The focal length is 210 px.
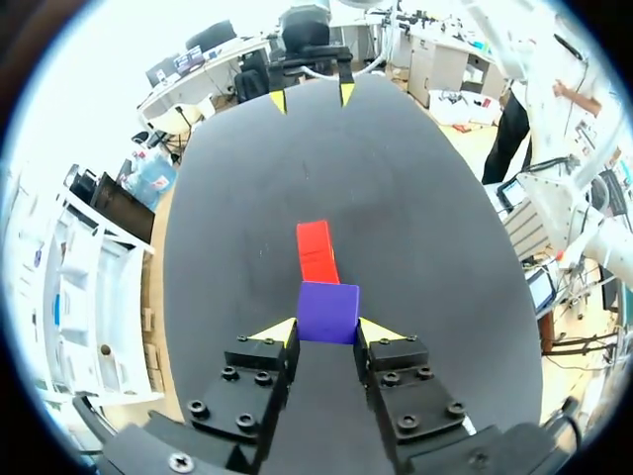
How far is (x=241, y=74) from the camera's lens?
4.868 ft

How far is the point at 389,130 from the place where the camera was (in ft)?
1.335

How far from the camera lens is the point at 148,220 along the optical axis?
135.7 cm

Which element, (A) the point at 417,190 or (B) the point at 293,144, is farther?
(B) the point at 293,144

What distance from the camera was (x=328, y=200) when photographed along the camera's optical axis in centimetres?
35.2

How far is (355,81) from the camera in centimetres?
51.8

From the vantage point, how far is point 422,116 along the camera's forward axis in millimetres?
421

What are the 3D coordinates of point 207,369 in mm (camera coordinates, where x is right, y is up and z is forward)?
(-200, -214, 259)

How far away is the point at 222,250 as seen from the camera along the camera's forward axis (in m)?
0.341

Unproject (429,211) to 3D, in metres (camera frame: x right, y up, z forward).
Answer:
(0.176, 0.052, 0.322)

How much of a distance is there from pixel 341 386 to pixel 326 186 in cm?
32.5

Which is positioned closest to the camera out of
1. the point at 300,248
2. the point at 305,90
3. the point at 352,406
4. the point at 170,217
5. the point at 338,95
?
the point at 300,248

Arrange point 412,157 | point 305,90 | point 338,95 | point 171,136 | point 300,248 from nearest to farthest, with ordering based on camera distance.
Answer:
point 300,248, point 412,157, point 338,95, point 305,90, point 171,136

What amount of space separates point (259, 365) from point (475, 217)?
0.391 meters

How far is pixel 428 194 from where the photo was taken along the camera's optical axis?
33.4cm

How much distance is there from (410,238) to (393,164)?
156 mm

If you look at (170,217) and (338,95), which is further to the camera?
(338,95)

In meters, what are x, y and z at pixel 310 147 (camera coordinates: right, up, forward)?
(-0.034, 0.199, 0.409)

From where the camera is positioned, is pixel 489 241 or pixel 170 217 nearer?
pixel 489 241

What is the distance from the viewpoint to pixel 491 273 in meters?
0.265

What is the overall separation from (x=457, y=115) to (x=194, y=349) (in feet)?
7.351

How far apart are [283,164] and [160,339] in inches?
59.06

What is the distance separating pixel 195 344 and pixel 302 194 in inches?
13.11
